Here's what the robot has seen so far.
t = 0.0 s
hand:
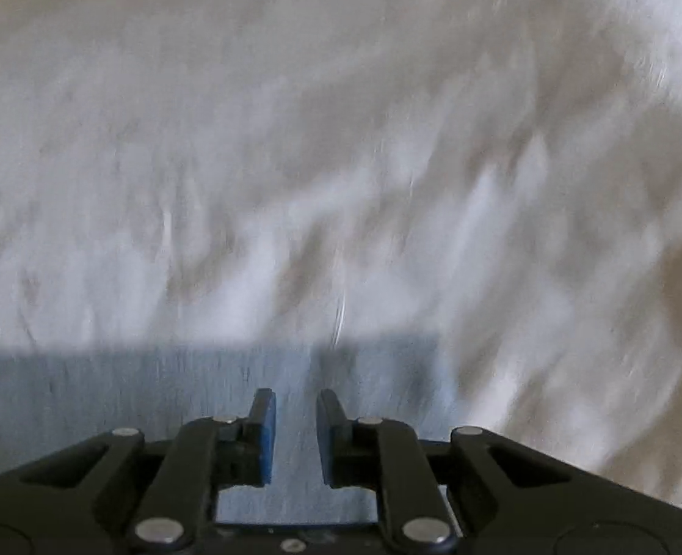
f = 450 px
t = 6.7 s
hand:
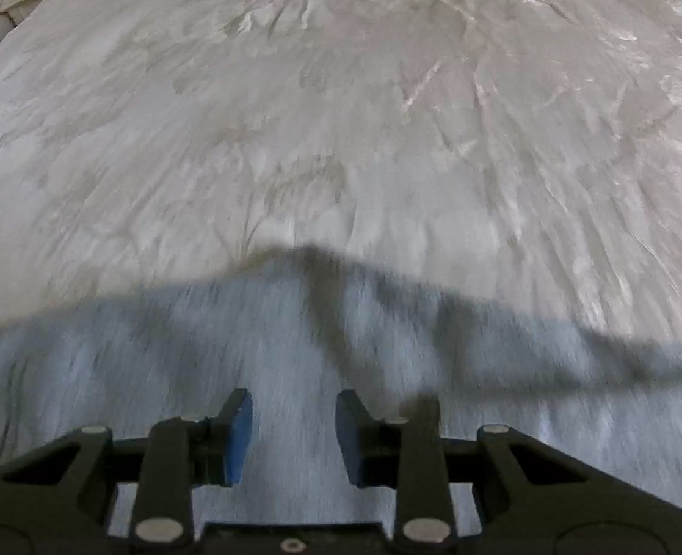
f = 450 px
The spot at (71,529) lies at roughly 2 inches from the camera.
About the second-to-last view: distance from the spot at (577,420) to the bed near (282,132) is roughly 11 inches
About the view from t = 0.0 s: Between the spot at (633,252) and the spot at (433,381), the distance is 6 inches.
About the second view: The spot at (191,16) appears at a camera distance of 16 inches.
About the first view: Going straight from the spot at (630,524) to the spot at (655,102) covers 12 inches.
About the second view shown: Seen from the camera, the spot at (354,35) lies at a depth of 14 inches.
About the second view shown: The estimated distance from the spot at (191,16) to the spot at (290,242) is 13 inches.
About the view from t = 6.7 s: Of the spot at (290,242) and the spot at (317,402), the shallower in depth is the spot at (317,402).
